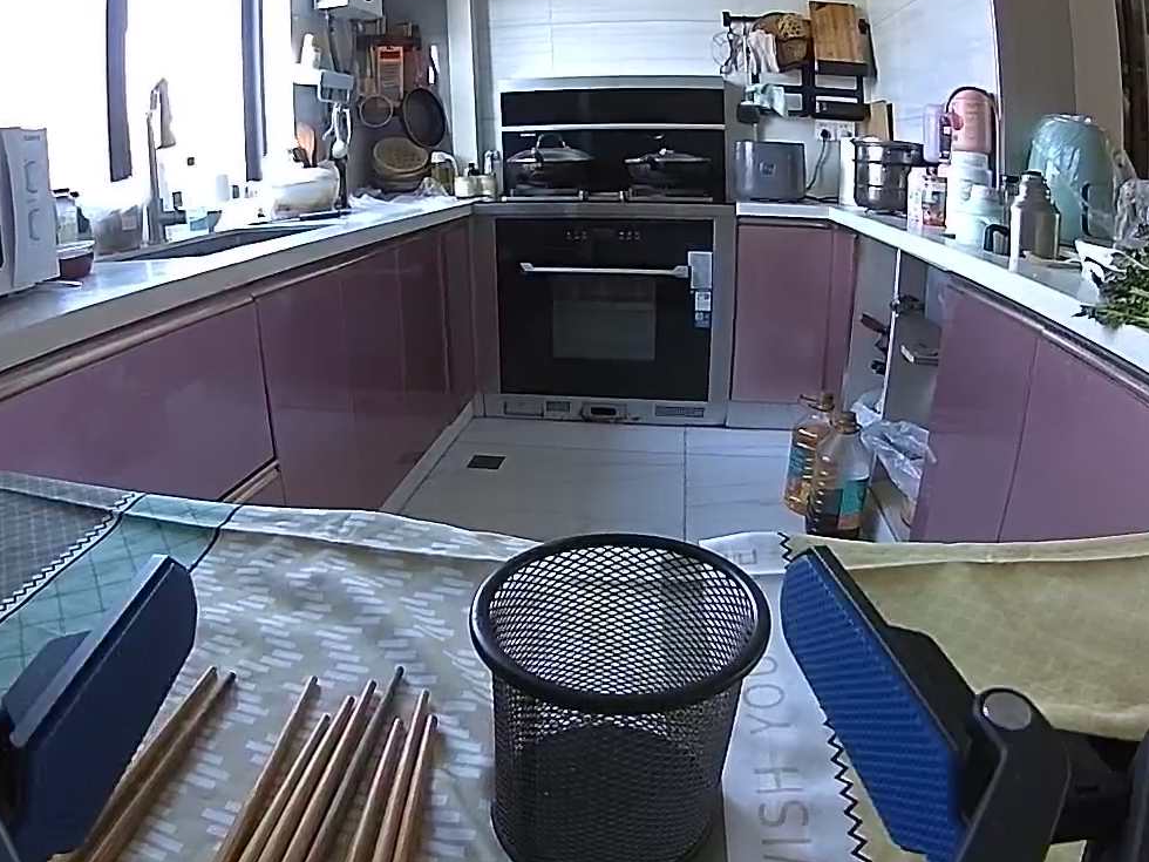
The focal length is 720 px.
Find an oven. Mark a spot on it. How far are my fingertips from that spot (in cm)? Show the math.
Where the fingertips would meet: pixel (487, 559), depth ≈ 12.9 cm
Oven: pixel (611, 304), depth ≈ 242.7 cm
Forward = object depth - fingertip depth = 242.7 - 12.9 = 229.8 cm
Right of the fingertips ≈ 44.3 cm
Down from the fingertips ≈ -23.0 cm
Straight-line distance = sqrt(forward^2 + right^2 + down^2) = sqrt(229.8^2 + 44.3^2 + (-23.0)^2) = 235.2 cm
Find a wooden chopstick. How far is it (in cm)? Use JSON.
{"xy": [156, 764], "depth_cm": 24.1}
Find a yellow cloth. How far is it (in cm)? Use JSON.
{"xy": [1035, 601], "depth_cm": 28.7}
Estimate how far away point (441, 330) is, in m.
2.270
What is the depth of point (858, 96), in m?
2.440
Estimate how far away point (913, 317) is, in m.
1.498
